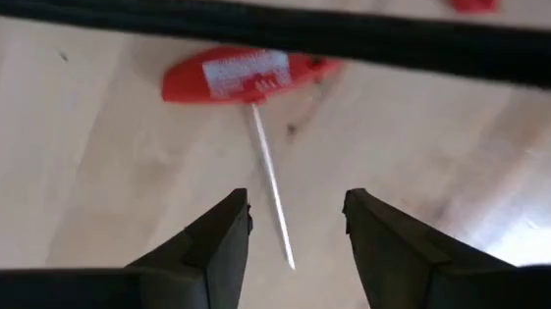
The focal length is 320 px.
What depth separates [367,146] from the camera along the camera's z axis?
16.1 centimetres

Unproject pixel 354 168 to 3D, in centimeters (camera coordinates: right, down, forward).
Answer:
(4.1, 0.7, 16.5)

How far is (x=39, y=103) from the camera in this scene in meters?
0.144

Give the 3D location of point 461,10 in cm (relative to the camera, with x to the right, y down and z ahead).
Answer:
(8.0, -6.2, 13.4)

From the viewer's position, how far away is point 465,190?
17.4 cm

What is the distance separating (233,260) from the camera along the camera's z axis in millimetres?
78

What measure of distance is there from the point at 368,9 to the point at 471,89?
0.065 meters

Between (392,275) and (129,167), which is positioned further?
(129,167)

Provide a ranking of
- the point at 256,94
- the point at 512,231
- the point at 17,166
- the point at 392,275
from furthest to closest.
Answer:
the point at 512,231
the point at 17,166
the point at 256,94
the point at 392,275

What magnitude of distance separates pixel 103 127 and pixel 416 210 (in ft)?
0.553

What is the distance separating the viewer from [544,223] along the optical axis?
185 millimetres

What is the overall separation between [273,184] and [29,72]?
0.124 meters

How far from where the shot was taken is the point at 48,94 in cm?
14.3

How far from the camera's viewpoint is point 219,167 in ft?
0.527

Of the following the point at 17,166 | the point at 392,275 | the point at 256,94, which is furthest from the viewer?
the point at 17,166

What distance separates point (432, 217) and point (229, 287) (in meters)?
0.143

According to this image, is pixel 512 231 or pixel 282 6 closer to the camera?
pixel 282 6

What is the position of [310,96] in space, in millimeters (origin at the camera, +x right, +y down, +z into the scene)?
(17, -28, 150)

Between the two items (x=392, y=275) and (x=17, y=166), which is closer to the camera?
(x=392, y=275)

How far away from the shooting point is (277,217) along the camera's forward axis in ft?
0.568

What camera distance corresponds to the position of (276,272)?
0.186m

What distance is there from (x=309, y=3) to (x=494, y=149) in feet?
0.400

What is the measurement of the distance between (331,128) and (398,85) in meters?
0.037
